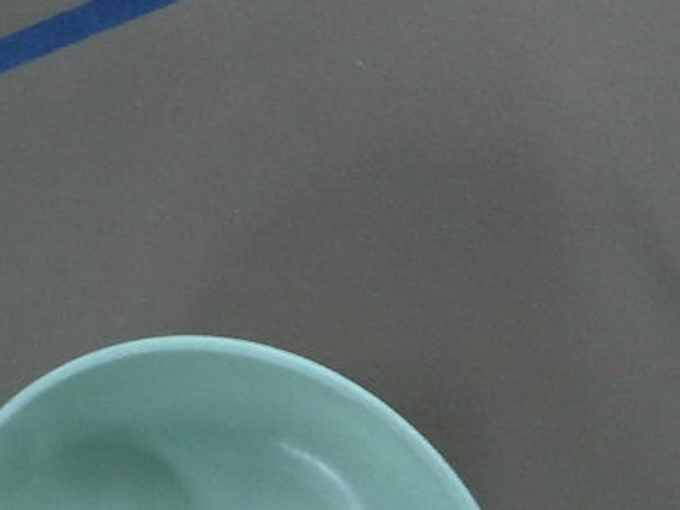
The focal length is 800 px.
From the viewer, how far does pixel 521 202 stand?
0.213 m

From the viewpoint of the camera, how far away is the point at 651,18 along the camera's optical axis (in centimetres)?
21.0

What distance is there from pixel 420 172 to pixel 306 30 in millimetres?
50

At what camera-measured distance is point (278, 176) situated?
0.222 meters

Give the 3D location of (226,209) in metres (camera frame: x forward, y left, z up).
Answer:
(0.224, 0.032, 0.013)

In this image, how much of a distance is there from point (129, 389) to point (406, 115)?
102 millimetres

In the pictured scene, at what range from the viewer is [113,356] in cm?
16.7

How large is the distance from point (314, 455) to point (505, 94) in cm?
10.7

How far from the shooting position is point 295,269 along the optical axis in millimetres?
221

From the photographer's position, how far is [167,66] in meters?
0.226

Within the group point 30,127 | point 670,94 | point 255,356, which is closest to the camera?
point 255,356

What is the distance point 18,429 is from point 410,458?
8.8 cm

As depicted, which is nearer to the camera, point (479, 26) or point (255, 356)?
point (255, 356)

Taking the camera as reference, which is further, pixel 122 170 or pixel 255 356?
pixel 122 170

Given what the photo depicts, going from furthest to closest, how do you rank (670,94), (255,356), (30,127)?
(30,127), (670,94), (255,356)

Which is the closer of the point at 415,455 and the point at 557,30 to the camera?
the point at 415,455

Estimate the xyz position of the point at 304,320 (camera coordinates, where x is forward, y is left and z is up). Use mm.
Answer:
(221, 10, -18)

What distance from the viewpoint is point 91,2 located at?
0.754ft

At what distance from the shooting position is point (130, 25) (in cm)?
22.8

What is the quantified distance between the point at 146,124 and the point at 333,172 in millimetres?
56

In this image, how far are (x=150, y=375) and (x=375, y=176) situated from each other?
82 mm

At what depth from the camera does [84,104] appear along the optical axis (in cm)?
23.0

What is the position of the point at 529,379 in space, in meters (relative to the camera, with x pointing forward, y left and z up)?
(0.213, -0.049, -0.032)
